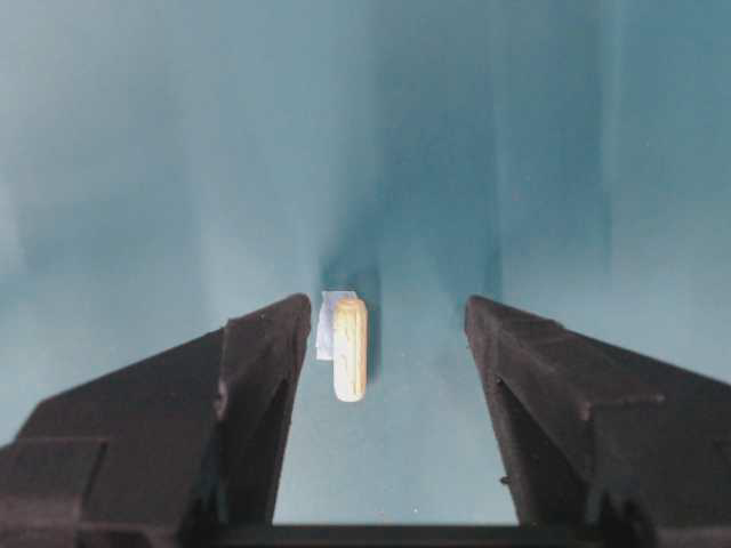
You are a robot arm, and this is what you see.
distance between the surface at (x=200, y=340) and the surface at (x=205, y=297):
46 mm
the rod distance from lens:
155 mm
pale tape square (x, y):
(x=329, y=325)
